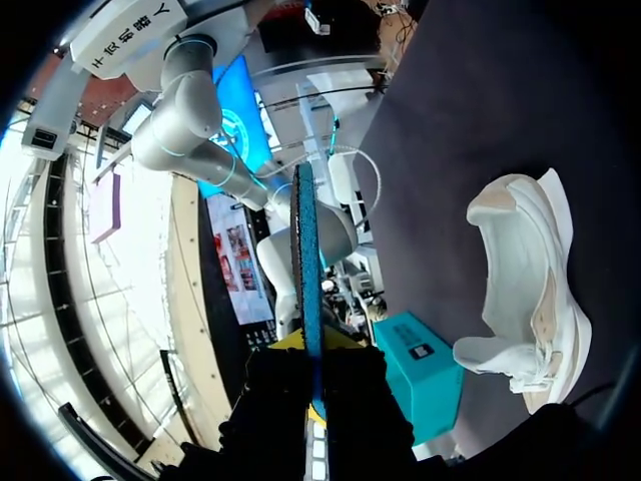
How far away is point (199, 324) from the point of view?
515.5cm

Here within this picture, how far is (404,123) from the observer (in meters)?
0.394

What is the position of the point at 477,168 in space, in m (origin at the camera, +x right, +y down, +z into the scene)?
(0.233, -0.112, 0.232)

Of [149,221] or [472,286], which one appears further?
[149,221]

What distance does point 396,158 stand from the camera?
1.643ft

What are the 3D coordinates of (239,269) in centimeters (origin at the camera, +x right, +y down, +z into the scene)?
(-260.4, 78.4, 664.2)

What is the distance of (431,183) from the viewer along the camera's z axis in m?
0.376

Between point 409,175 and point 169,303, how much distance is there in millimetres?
6660

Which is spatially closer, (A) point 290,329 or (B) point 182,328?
(A) point 290,329

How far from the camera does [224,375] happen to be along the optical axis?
17.201ft

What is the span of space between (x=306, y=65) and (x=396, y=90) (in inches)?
55.32

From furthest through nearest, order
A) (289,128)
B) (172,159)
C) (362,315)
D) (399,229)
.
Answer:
(289,128)
(362,315)
(399,229)
(172,159)

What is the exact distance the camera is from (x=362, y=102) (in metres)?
1.781

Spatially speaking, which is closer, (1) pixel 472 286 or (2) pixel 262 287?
(1) pixel 472 286

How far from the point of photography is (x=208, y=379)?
4.762 meters

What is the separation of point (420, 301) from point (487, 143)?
0.495m

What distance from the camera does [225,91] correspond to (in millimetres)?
1137

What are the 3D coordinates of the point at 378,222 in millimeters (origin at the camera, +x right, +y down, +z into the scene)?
(242, -91, 839)

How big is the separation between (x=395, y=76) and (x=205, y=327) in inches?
257.08

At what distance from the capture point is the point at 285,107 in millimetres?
2998

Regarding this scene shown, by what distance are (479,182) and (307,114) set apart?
2.243 m

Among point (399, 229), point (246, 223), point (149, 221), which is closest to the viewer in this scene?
point (399, 229)

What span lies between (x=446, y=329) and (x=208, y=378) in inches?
266.23
